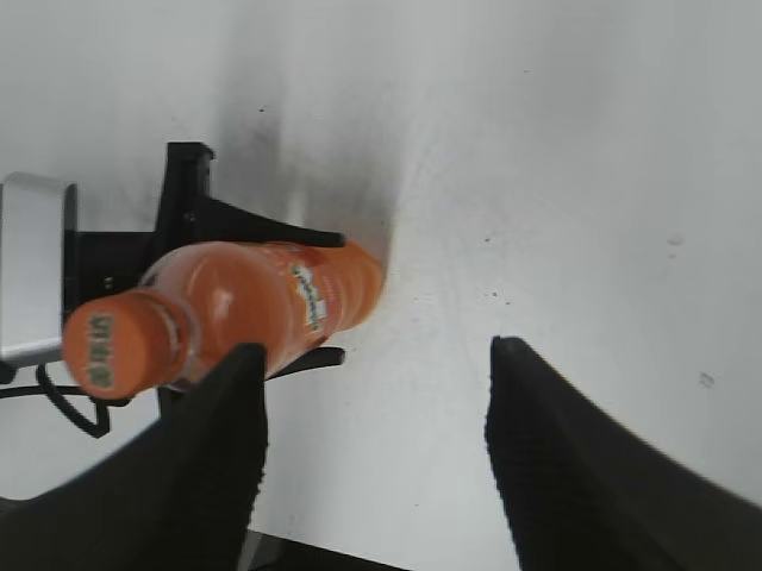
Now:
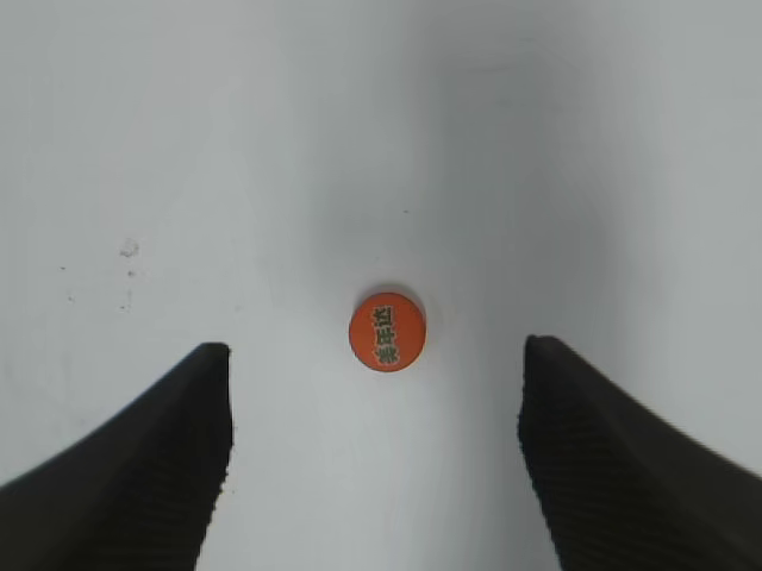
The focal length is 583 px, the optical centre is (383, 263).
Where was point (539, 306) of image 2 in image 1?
out of view
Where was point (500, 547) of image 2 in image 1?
out of view
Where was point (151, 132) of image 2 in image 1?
[735, 174]
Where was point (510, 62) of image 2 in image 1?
out of view
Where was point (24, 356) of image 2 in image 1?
[586, 292]
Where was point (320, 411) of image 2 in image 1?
out of view
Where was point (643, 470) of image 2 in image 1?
on the gripper
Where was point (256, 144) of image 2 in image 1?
out of view
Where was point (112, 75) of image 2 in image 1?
[720, 130]
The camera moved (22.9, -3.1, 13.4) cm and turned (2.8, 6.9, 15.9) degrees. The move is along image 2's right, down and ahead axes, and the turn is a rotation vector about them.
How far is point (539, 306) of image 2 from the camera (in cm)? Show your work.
In image 1: out of view, so can't triangulate
Depth: about 21.6 cm
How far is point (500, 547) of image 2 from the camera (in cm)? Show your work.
In image 1: out of view, so can't triangulate
Depth: about 22.4 cm
